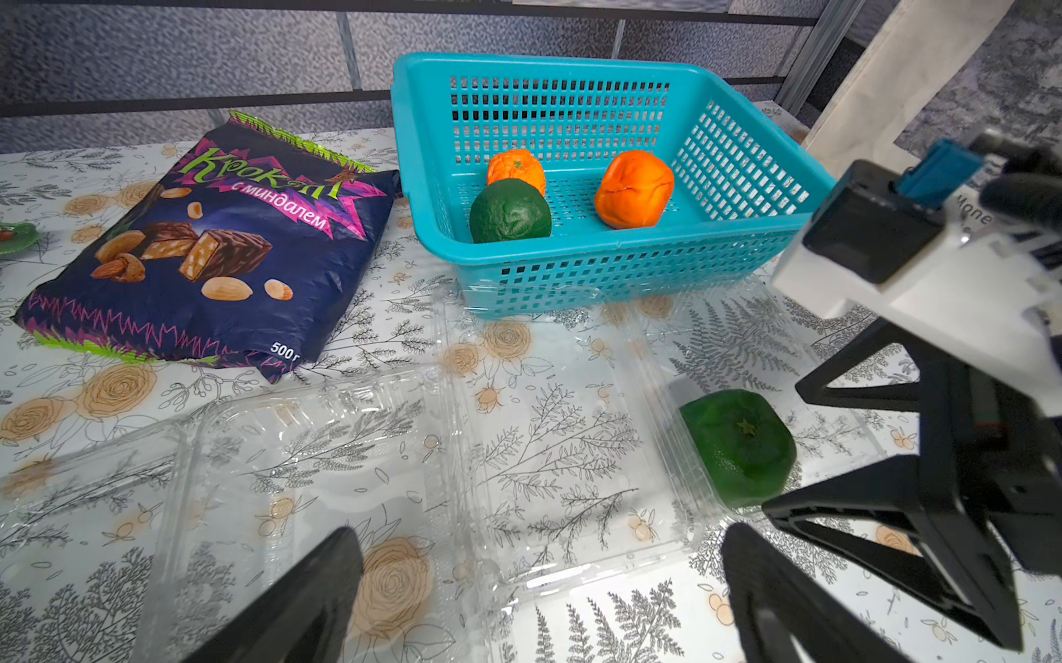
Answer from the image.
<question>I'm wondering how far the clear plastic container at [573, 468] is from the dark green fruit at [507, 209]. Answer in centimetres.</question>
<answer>18.8</answer>
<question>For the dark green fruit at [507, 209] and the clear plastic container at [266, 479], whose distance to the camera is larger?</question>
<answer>dark green fruit</answer>
